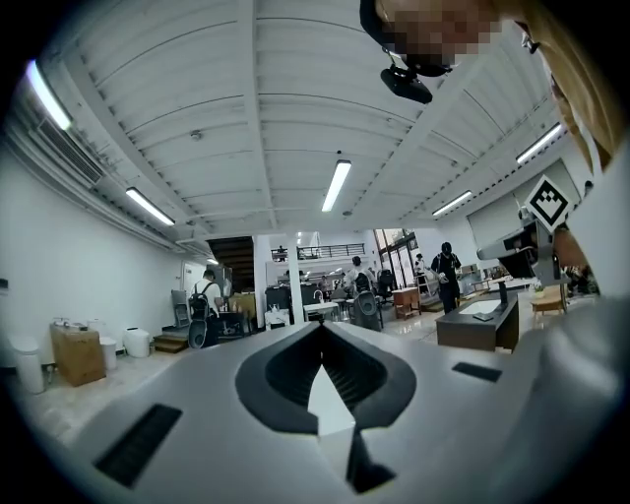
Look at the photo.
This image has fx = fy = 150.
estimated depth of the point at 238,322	100in.
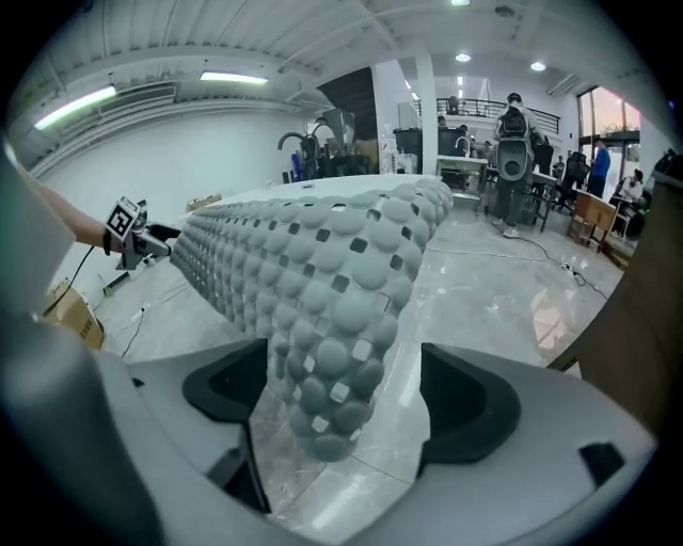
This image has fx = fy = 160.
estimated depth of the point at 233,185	118in.
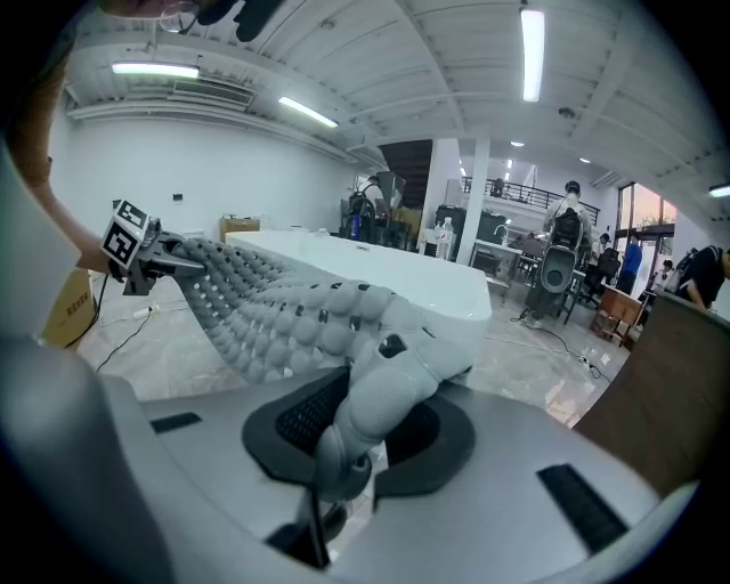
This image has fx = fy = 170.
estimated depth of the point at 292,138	115in.
